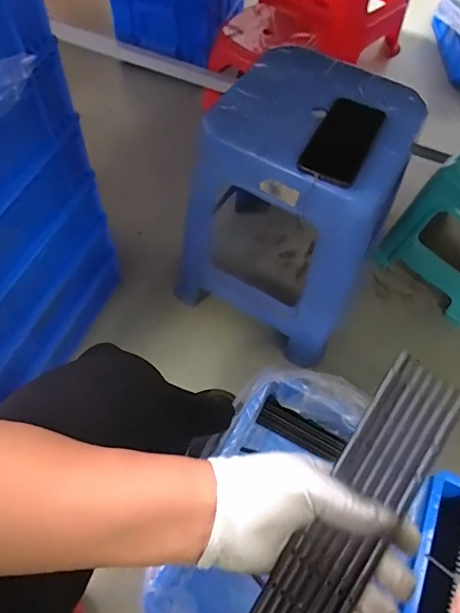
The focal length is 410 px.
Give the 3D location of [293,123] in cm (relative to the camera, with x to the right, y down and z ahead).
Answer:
(8.7, -25.1, 56.8)

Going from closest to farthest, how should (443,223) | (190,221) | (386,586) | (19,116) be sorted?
(386,586), (19,116), (190,221), (443,223)

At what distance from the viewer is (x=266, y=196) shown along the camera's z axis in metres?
0.579

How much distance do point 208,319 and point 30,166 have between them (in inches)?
18.74

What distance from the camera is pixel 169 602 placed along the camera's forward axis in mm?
574

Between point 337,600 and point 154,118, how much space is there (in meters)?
1.145

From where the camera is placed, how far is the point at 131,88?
1113mm

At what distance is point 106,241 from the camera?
2.474ft

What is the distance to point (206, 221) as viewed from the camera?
28.07 inches

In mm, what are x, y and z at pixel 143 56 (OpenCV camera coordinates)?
(-229, -658, 1087)

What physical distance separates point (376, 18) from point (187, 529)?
1.360 m

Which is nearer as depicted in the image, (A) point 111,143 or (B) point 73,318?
(B) point 73,318

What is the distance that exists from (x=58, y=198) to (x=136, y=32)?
0.754 metres

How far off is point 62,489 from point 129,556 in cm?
5.9

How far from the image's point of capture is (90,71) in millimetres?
1064

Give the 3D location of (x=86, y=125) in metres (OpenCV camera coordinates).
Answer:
(-0.365, -0.462, 1.052)

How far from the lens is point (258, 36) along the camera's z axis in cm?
106.9

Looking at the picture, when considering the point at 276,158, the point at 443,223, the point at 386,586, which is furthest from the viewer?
the point at 443,223

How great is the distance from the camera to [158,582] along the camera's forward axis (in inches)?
23.16

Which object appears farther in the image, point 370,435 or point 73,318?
point 73,318

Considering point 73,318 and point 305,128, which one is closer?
point 305,128

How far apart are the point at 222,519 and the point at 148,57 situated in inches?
45.89

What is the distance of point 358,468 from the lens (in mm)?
282
